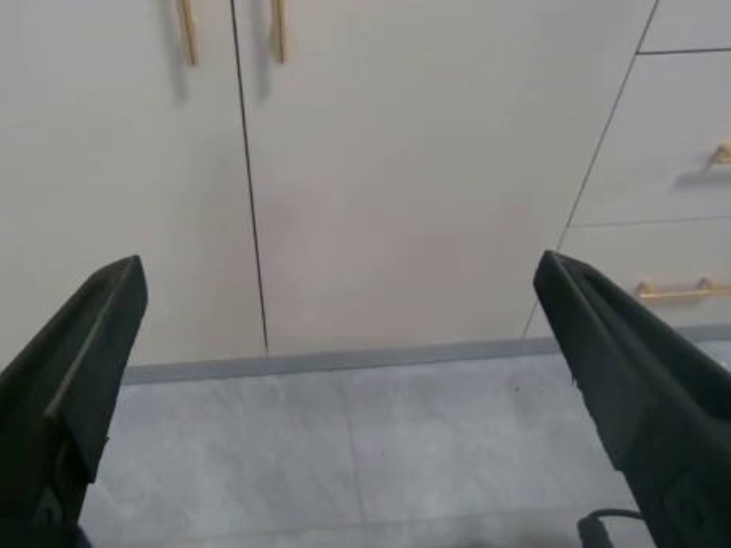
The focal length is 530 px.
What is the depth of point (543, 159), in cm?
63.0
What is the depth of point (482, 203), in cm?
66.6
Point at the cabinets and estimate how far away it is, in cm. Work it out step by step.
Position in the image: (404, 161)
Opposite edges: (253, 176), (582, 176)
Apparent size = 582 - 253 = 329 px
Physical size ≈ 40.9 cm
Depth = focal length × physical size / apparent size = 530 × 40.9 / 329 = 65.9 cm
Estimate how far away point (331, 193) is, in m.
0.64
